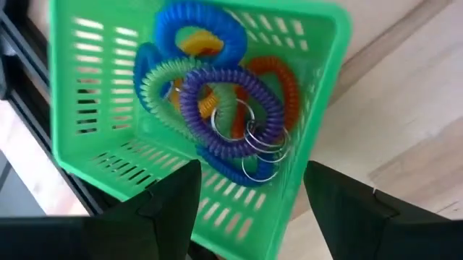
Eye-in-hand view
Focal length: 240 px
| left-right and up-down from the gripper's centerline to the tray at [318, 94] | 1.9 cm right, 4.0 cm up |
